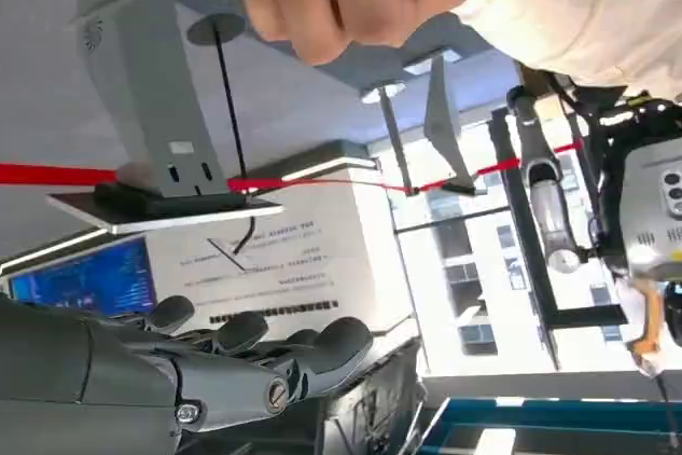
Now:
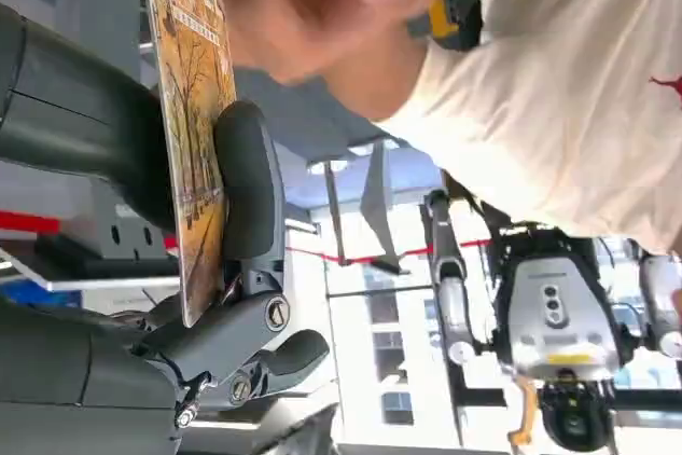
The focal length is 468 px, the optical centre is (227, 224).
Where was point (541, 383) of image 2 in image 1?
[664, 284]
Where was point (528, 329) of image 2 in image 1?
[646, 225]
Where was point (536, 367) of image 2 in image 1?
[657, 267]
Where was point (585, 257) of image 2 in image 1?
out of view
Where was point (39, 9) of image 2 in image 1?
out of view
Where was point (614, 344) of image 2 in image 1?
out of view
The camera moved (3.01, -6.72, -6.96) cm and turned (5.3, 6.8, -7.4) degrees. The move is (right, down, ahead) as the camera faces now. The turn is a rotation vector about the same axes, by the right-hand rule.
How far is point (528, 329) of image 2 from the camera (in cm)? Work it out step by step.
In image 1: (646, 225)
Lens distortion: small
Corrected for the turn = (646, 225) rotated by (-5.3, -6.8, 7.4) degrees = (553, 313)
Disparity in x = 553 - 528 = 25 px
Pixels from centre = 553 - 227 = 326 px
Depth = (focal length * move right - pixels from centre * move ahead) / disparity = (468 * 3.01 - 326 * (-6.96)) / 25 = (1408.68 - (-2268.96)) / 25 = 3677.64 / 25 = 147.1 cm
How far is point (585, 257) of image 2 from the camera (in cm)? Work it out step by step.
In image 1: out of view, so can't triangulate
Depth ≈ 150.5 cm
